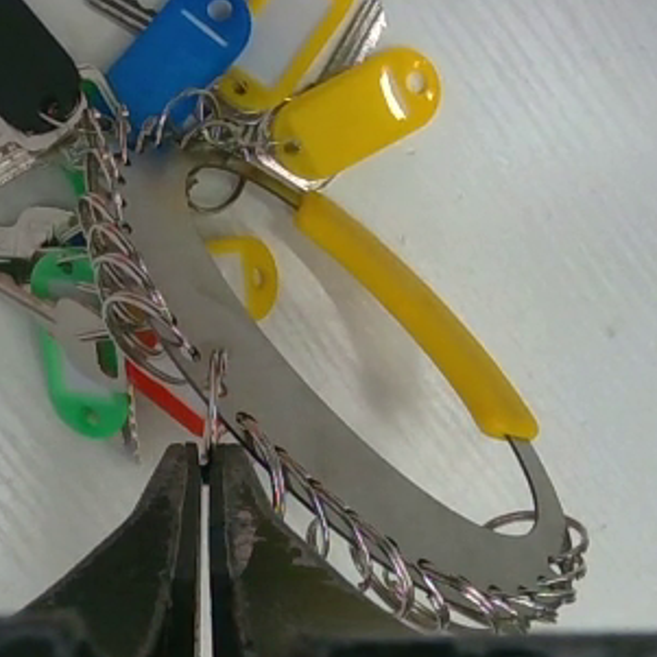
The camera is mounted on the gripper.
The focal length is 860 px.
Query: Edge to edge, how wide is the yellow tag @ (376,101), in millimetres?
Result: 21 mm
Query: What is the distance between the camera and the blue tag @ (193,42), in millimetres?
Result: 206 mm
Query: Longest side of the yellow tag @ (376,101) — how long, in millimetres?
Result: 49 mm
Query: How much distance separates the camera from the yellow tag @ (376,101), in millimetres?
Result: 218 mm
